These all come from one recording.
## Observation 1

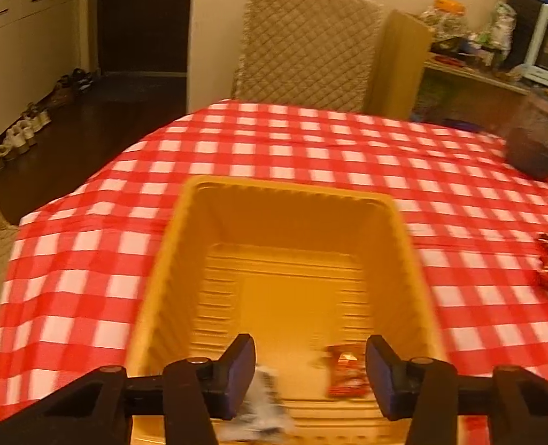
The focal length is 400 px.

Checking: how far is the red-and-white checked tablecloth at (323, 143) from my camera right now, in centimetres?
61.7 cm.
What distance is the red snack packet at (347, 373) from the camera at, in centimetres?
30.4 cm.
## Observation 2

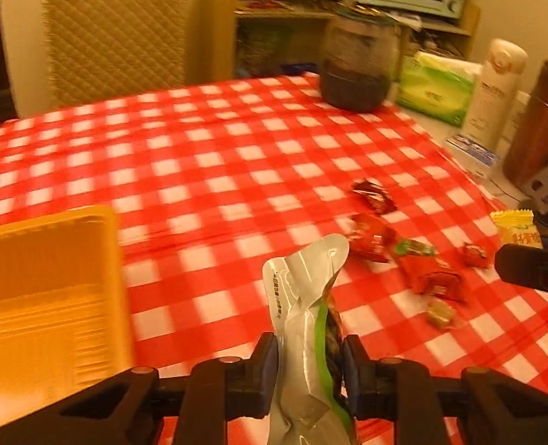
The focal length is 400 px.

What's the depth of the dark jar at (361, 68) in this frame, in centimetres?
58.1 cm.
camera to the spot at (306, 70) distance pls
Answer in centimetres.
145.0 cm.
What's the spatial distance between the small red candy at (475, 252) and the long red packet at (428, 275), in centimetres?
7.8 cm.
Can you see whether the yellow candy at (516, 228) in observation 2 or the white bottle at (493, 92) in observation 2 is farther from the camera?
The white bottle.
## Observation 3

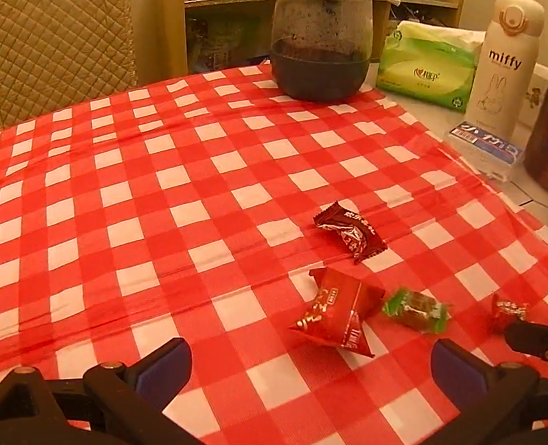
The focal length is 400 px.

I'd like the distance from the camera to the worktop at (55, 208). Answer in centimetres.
32.6 cm.
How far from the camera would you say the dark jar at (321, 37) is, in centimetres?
42.4 cm.
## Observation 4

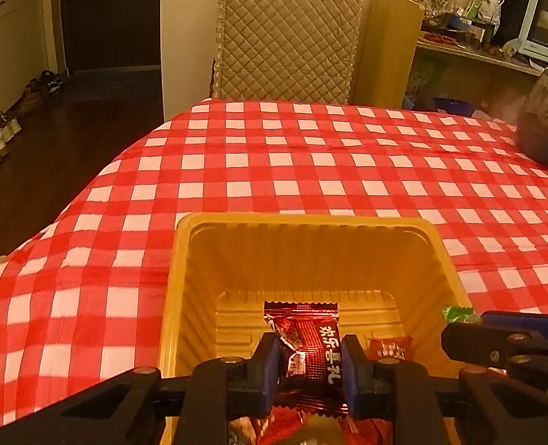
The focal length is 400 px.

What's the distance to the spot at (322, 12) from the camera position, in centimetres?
107.0 cm.
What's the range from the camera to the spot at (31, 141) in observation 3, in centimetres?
42.7 cm.
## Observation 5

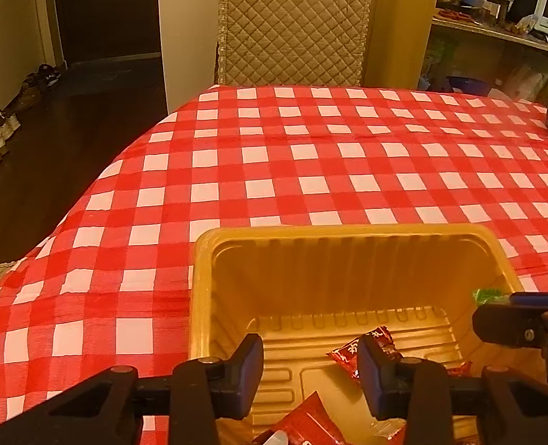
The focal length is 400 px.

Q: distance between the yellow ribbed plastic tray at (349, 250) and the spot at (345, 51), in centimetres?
99.7 cm.
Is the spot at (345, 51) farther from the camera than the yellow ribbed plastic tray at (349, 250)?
Yes.
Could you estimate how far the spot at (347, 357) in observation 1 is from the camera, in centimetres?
31.5 cm.
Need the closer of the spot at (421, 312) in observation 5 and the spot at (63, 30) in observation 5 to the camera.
The spot at (421, 312) in observation 5.
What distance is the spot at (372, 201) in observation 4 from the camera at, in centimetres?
45.6 cm.
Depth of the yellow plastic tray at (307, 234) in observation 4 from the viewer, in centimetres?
31.9 cm.
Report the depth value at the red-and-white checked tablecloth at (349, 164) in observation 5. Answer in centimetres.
43.4 cm.
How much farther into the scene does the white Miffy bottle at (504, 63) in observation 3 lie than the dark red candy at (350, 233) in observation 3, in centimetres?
8.0 cm.
